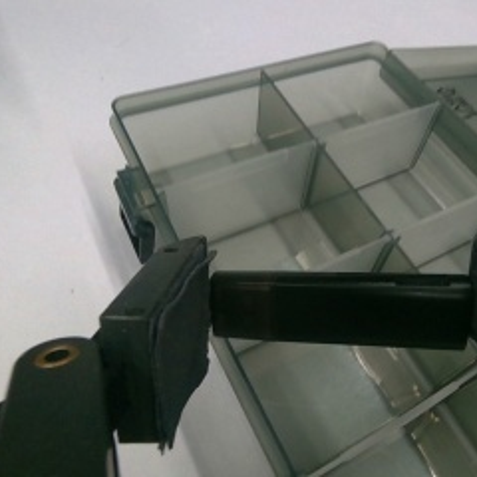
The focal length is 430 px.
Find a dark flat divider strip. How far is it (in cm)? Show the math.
Pixel: (328, 311)
Edge pixels: (340, 342), (342, 272)
Apparent size = √((342 − 340)² + (342 − 272)²) = 70 px
Actual size ≈ 1.4 cm
Distance from the camera = focal length × actual size ÷ apparent size = 430 × 1.4 ÷ 70 = 8.6 cm
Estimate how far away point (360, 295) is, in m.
0.086
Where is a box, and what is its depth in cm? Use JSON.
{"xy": [209, 120], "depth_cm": 19.0}
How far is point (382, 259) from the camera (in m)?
0.149
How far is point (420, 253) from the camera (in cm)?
17.4
